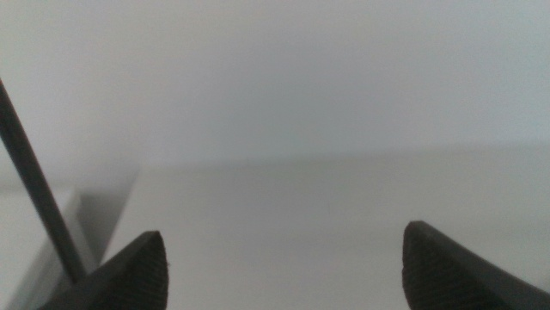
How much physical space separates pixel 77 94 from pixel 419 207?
0.502 m

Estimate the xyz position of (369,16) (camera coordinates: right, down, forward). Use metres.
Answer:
(0.126, -0.184, 0.521)

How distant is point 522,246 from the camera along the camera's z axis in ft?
1.493

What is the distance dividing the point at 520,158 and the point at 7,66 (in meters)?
0.761

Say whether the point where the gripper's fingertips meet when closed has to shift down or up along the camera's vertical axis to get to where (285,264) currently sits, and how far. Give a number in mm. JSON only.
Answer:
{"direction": "down", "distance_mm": 95}

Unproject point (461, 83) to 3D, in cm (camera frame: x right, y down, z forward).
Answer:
(27.0, -10.3, 56.6)

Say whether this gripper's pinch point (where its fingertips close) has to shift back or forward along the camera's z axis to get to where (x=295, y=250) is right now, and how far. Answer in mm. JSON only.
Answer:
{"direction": "forward", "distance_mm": 350}

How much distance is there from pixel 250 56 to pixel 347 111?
16.6cm

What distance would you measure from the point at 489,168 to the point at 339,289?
0.326 metres

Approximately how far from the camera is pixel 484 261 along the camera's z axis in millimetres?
90

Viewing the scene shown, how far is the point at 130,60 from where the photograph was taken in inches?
21.30

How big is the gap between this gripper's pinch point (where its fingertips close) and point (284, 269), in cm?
34.0

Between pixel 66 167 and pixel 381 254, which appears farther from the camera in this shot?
pixel 66 167

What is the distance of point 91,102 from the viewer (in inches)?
22.35

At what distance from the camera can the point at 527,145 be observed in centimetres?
62.2

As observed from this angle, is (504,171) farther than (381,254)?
Yes

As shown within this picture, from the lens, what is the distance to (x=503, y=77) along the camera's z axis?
0.562 m

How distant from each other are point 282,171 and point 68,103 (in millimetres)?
329

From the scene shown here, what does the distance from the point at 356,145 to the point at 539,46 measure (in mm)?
284

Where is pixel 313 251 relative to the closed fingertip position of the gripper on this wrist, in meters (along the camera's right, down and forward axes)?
(0.042, 0.084, 0.346)

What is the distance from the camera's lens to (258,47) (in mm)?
538

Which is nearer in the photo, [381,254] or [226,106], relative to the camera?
[381,254]

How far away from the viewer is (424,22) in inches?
20.69

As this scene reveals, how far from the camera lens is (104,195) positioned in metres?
0.652

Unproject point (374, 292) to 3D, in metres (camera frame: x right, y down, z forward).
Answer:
(0.105, 0.145, 0.413)
